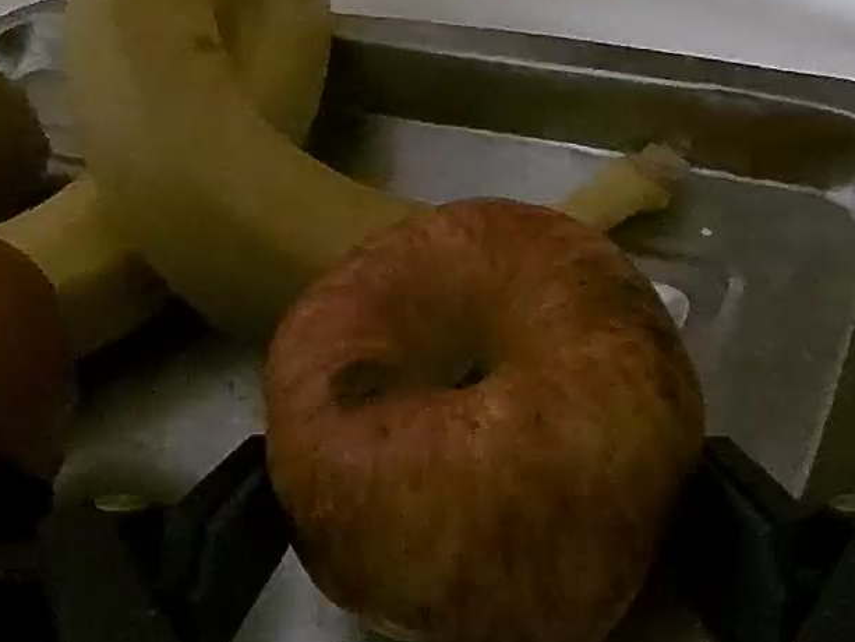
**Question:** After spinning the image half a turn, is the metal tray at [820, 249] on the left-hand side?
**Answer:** yes

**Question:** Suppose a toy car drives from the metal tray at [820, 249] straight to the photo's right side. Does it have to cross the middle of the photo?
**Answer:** no

